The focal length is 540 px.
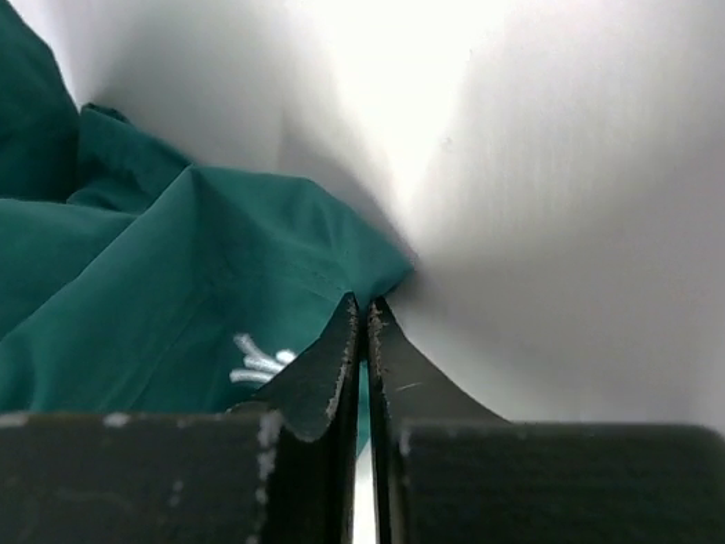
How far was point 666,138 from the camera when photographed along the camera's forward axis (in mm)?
99

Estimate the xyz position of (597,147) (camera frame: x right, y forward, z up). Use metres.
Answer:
(0.047, 0.109, 0.025)

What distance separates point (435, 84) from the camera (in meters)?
0.135

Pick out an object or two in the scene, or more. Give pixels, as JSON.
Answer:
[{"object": "teal shorts", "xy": [124, 296]}]

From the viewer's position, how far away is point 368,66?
15.1 centimetres

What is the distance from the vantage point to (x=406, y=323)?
0.161 m

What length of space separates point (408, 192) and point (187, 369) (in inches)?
3.89

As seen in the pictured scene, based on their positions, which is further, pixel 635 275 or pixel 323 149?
pixel 323 149

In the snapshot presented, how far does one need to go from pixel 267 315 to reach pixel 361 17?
100mm

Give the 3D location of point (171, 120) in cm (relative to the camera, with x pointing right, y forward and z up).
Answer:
(-8.8, 25.2, 7.0)

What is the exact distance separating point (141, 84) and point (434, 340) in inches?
8.13

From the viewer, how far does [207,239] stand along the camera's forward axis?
0.183 m

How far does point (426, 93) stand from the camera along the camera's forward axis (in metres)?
0.138

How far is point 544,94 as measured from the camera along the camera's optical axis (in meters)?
0.115

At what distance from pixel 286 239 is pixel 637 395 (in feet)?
0.353

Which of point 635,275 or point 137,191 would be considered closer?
point 635,275

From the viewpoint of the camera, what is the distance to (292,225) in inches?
6.70

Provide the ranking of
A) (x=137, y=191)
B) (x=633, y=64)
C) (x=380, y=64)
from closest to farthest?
(x=633, y=64)
(x=380, y=64)
(x=137, y=191)
